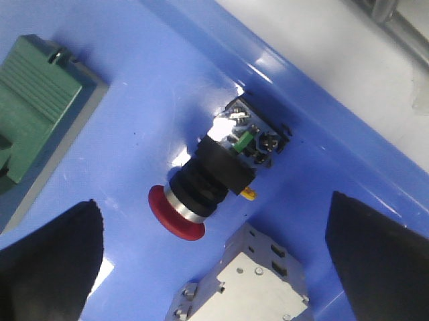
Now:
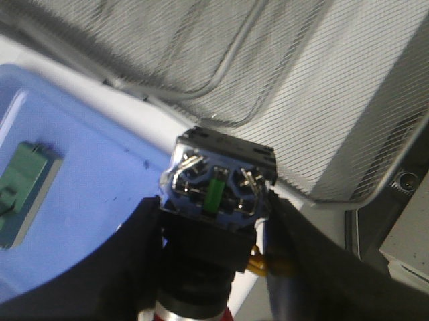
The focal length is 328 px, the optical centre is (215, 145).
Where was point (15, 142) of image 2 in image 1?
[10, 32]
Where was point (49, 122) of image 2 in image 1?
[83, 1]
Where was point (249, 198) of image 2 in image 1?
moved
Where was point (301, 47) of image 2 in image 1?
out of view
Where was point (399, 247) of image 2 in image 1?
out of view
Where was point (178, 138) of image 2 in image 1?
moved
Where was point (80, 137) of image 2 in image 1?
[148, 44]
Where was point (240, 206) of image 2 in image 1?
moved
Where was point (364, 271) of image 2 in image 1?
on the gripper
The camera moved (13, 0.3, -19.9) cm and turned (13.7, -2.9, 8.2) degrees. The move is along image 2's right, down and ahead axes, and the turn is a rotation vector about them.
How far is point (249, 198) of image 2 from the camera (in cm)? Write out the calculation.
Same point in image 1: it moved, so can't triangulate
Depth: about 10.8 cm
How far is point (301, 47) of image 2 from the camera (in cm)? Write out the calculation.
Same point in image 1: out of view, so can't triangulate
Depth: about 35.0 cm
